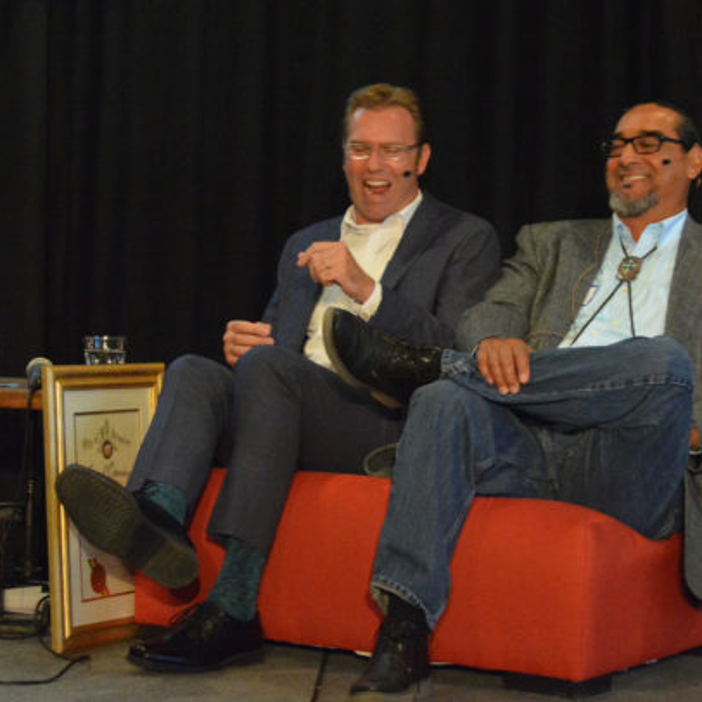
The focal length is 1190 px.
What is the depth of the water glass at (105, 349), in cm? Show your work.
Edge pixels: (82, 350), (127, 350)
Real span ≈ 10.2 cm
Span in pixels = 127 - 82 = 45 px
Distance from the camera = focal length × real span / span in pixels = 1190 × 10.2 / 45 = 269.7 cm
